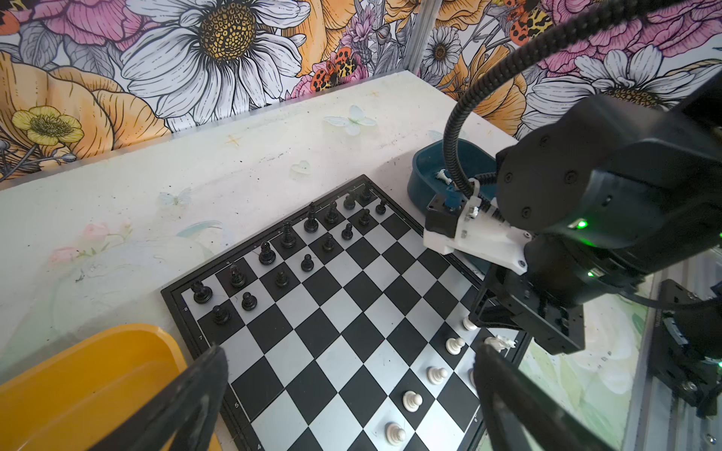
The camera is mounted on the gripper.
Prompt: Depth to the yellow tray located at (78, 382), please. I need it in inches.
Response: 8.4 inches

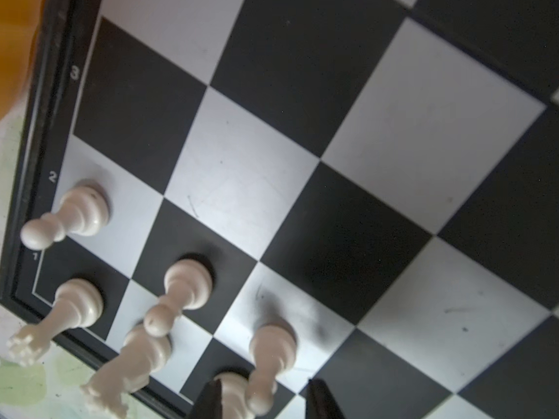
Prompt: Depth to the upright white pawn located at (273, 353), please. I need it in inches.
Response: 4.1 inches

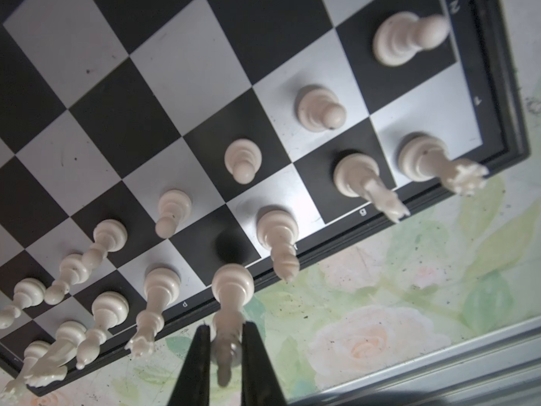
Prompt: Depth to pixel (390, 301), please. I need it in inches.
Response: 7.4 inches

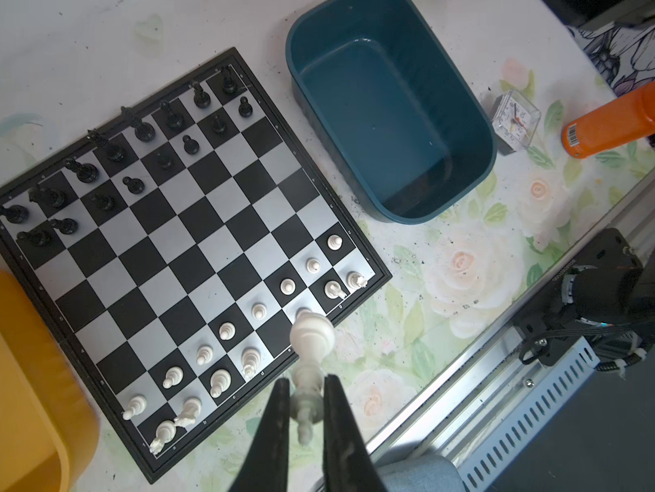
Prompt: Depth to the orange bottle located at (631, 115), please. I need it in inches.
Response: 13.5 inches

